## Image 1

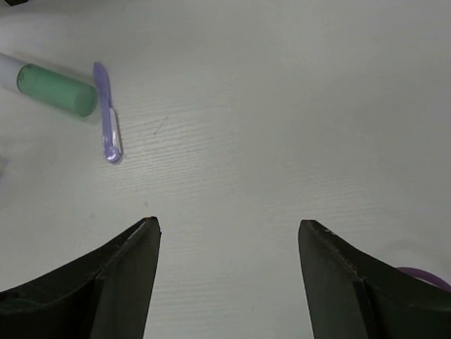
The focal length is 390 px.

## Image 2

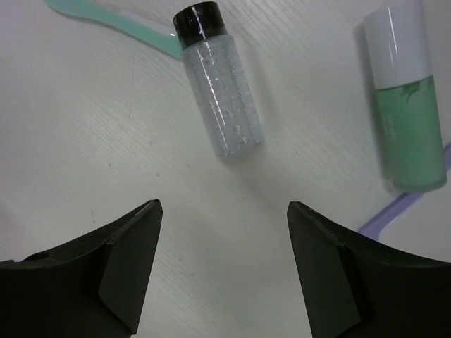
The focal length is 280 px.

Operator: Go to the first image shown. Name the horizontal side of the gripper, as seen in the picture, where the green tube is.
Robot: left
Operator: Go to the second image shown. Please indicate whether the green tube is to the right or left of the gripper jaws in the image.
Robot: right
